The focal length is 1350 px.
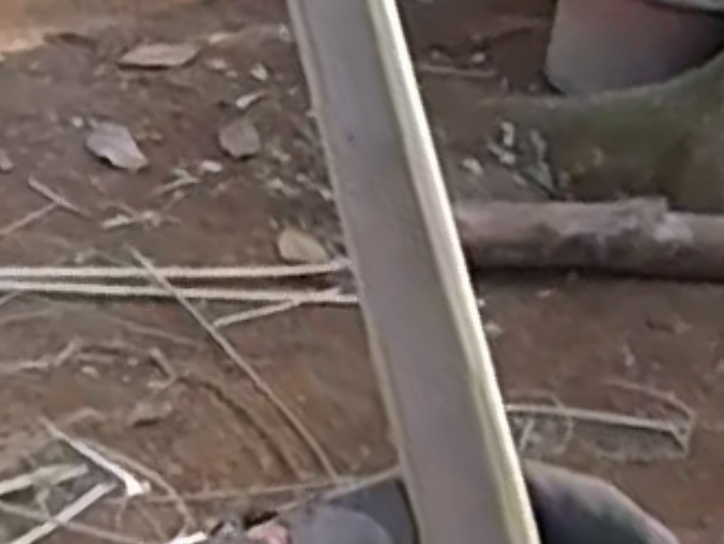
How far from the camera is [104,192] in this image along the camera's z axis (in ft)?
5.14

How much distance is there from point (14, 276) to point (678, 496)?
0.68 meters

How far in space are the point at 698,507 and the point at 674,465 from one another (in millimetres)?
58

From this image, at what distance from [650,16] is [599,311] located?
0.61 meters

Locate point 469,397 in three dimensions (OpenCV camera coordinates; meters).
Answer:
(0.025, 0.030, 0.327)

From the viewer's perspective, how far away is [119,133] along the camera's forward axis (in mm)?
1676

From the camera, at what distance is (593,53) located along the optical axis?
190.6 centimetres

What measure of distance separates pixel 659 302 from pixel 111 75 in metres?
0.80

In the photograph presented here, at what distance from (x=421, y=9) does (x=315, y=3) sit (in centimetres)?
174.6

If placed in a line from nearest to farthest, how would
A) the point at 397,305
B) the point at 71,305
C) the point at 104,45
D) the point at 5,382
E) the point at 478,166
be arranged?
the point at 397,305
the point at 5,382
the point at 71,305
the point at 478,166
the point at 104,45

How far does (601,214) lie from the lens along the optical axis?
146.2cm

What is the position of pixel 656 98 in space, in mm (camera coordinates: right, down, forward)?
(361, -215, 1707)

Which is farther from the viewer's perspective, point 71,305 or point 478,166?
point 478,166

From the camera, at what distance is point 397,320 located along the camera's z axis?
13.23 inches

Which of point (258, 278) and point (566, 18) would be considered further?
point (566, 18)

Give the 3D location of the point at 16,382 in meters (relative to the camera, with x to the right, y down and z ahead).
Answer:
(-0.313, 0.100, 1.196)

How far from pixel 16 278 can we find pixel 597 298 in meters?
0.60

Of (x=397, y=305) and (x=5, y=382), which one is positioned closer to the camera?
(x=397, y=305)

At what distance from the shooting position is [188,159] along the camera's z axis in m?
1.65

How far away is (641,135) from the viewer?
1.70 meters

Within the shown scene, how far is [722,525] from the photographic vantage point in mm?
1128

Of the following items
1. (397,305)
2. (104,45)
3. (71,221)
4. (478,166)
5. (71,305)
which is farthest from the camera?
(104,45)

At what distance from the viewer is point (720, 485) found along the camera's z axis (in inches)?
46.47
